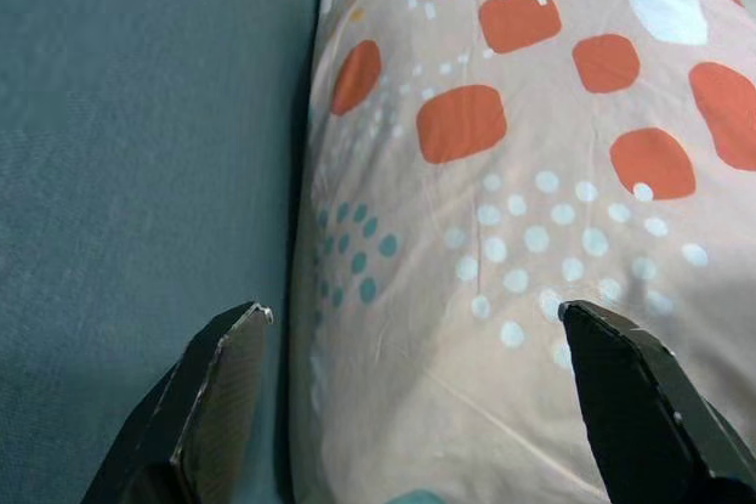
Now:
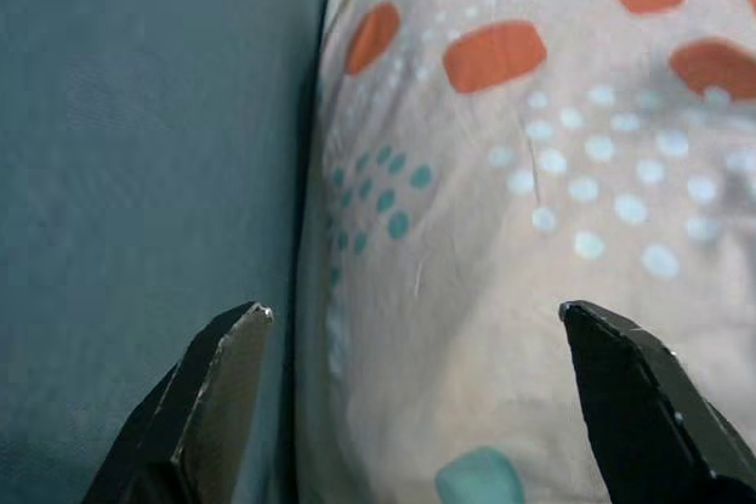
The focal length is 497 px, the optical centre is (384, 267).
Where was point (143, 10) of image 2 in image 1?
[148, 189]
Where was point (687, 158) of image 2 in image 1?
[604, 258]
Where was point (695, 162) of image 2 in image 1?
[610, 263]
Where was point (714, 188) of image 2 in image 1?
[619, 292]
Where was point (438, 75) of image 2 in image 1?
[411, 137]
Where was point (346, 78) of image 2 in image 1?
[332, 117]
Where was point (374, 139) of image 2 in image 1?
[353, 192]
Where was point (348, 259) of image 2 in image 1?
[328, 308]
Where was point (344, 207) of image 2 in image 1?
[326, 253]
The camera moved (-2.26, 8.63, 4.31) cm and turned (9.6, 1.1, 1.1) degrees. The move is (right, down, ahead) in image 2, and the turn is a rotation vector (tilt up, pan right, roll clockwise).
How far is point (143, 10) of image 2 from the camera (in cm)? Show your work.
Match in image 1: (148, 189)
Lens distortion: small
Without the rotation = (148, 189) rotated by (-9.6, -1.1, -1.1) degrees = (138, 277)
Parallax in y = 277 - 10 = 267 px
Pixels from centre = 277 - 267 = 10 px
Depth = (focal length * move down - pixels from centre * move ahead) / parallax = (497 * 8.63 - 10 * 4.31) / 267 = (4289.11 - 43.1) / 267 = 4246.01 / 267 = 15.9 cm
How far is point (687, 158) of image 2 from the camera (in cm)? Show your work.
Match in image 1: (604, 258)
Lens distortion: small
Without the rotation = (604, 258) rotated by (-9.6, -1.1, -1.1) degrees = (595, 337)
Parallax in y = 337 - 158 = 179 px
Pixels from centre = 337 - 267 = 70 px
Depth = (focal length * move down - pixels from centre * move ahead) / parallax = (497 * 8.63 - 70 * 4.31) / 179 = (4289.11 - 301.7) / 179 = 3987.41 / 179 = 22.3 cm
